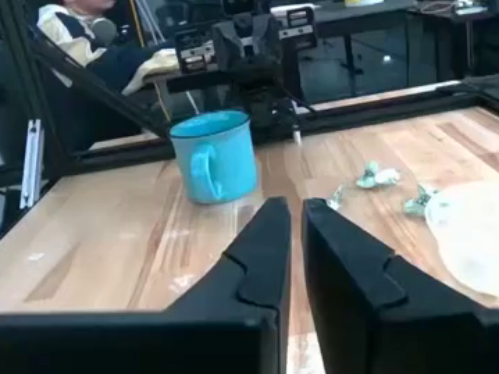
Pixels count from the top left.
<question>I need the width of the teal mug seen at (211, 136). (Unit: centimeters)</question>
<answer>9.4 cm</answer>
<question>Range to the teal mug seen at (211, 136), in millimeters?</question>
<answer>533 mm</answer>
